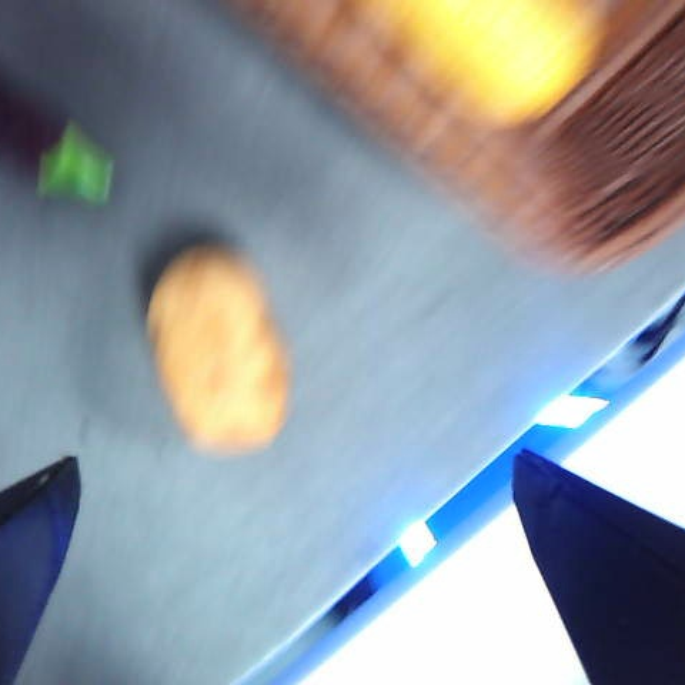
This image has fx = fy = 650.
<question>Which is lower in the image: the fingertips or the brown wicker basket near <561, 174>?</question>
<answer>The fingertips.</answer>
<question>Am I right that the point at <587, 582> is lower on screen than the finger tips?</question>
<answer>Yes.</answer>
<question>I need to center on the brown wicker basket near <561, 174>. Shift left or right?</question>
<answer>Right.</answer>
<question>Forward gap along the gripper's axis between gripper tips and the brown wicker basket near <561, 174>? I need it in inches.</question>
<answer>8.8 in.</answer>
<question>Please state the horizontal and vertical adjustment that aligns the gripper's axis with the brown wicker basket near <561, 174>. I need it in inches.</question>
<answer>Right 5.3 in and up 1.4 in.</answer>
